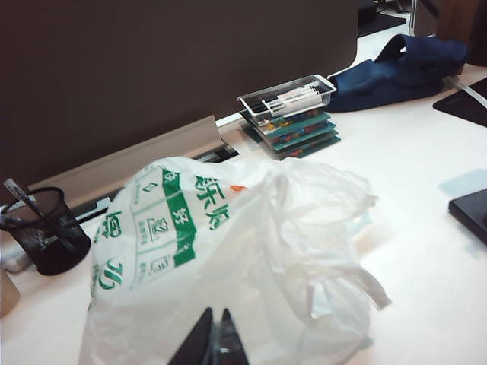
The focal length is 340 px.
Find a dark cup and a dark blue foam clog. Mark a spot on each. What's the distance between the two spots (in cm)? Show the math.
Dark cup: at (53, 239), depth ≈ 49.3 cm
Dark blue foam clog: at (408, 71), depth ≈ 69.9 cm
Difference in the image plane ≈ 67.0 cm
Depth difference = 69.9 - 49.3 = 20.6 cm
Straight-line distance = √(difference in the image plane² + depth difference²) = √(67.0² + 20.6²) = 70.1 cm
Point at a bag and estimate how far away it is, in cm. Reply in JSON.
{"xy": [247, 237], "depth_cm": 31.6}
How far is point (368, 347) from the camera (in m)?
0.35
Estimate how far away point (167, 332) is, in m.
0.29
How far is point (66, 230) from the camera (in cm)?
50.6
